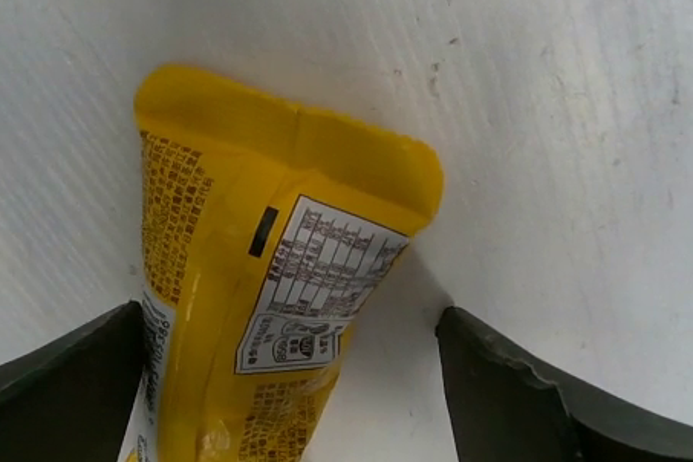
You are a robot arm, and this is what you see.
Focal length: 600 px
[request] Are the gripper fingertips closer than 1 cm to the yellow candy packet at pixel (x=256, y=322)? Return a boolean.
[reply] False
